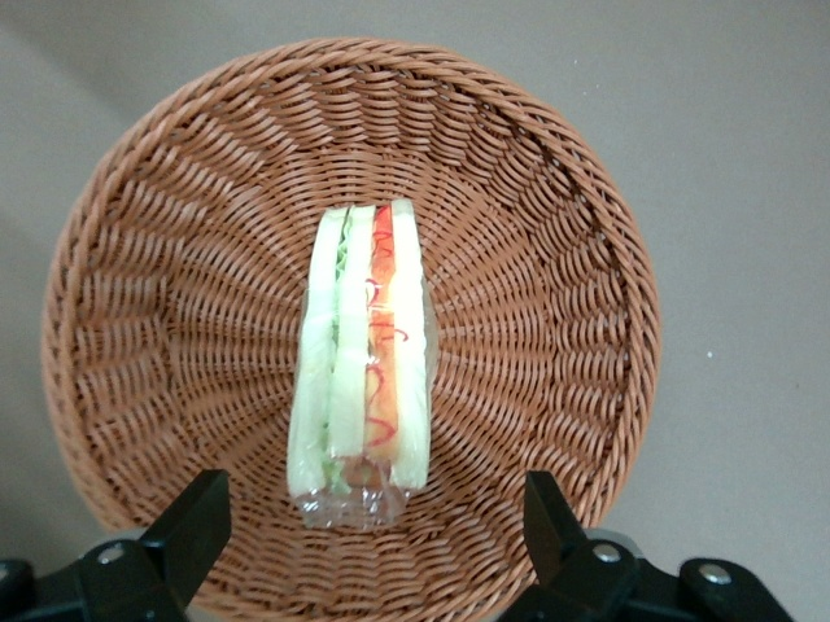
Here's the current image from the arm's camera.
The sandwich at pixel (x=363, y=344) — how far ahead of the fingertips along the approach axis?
I'd say 4.2 centimeters.
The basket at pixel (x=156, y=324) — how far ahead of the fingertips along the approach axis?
I'd say 11.6 centimeters.
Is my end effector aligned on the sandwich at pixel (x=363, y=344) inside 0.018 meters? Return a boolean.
false
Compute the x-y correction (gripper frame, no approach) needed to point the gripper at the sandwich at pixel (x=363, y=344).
Move 0.9 centimeters to the left and 3.6 centimeters up.
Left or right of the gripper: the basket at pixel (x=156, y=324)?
Left, as far as I can tell.
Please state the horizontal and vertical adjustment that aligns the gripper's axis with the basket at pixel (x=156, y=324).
To center the basket at pixel (x=156, y=324) on the tool axis, the gripper moves 13.0 centimeters to the left and 3.0 centimeters up.
